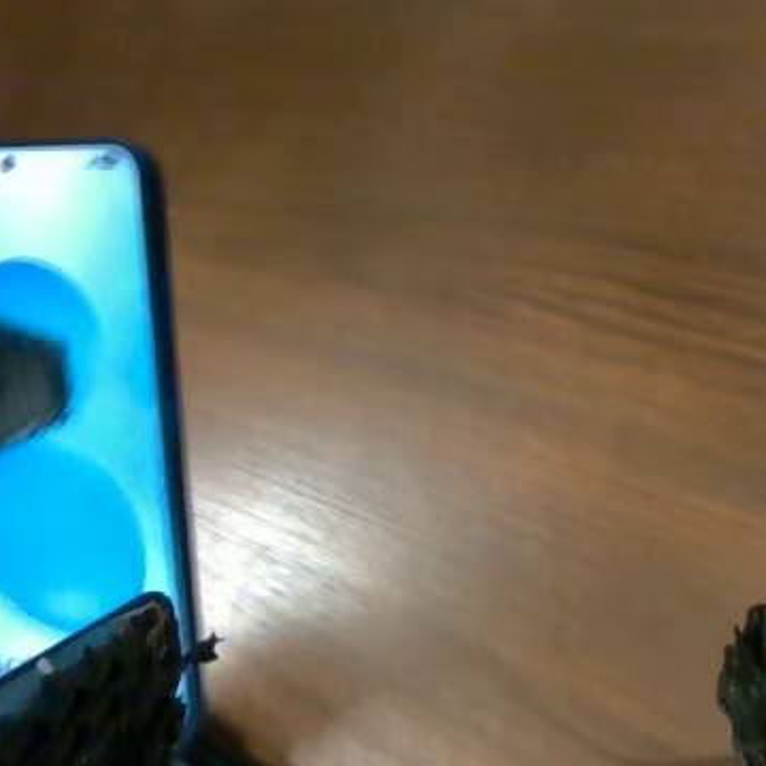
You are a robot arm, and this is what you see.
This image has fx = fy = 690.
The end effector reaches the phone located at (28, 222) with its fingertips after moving 0.11 m left, 0.04 m up and 0.09 m forward.
